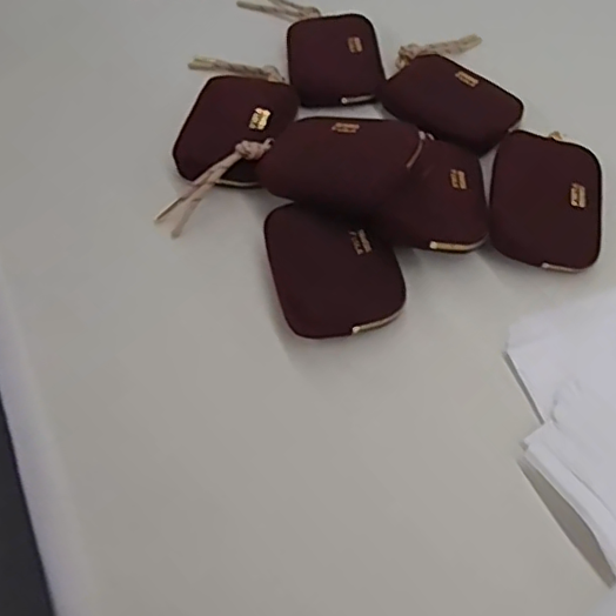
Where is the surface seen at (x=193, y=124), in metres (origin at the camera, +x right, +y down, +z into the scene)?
(-0.089, -0.149, 0.535)

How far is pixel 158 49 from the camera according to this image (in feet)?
2.048

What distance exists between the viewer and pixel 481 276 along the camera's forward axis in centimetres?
44.8

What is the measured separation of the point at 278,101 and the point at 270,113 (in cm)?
2.3

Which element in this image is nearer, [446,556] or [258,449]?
[446,556]

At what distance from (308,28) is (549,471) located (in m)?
0.443

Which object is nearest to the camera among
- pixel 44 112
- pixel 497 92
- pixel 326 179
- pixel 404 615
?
pixel 404 615

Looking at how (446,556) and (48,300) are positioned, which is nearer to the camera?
(446,556)

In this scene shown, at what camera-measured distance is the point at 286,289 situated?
1.484 ft

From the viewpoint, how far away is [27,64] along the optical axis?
0.634 meters

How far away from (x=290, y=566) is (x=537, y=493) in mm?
148

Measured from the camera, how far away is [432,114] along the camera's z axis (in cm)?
54.5

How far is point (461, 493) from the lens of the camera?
38.9 cm

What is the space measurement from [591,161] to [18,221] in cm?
44.3

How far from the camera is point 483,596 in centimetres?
35.8

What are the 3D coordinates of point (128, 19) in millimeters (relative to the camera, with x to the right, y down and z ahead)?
(-174, -288, 658)

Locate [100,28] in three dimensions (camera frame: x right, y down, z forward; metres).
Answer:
(-0.197, -0.271, 0.646)

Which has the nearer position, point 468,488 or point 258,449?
point 468,488

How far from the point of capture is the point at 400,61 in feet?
1.873

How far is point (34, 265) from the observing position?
1.693 ft

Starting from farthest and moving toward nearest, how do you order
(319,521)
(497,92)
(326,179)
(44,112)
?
(44,112) > (497,92) > (326,179) > (319,521)

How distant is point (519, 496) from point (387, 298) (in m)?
0.147

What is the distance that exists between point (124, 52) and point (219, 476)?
16.32 inches
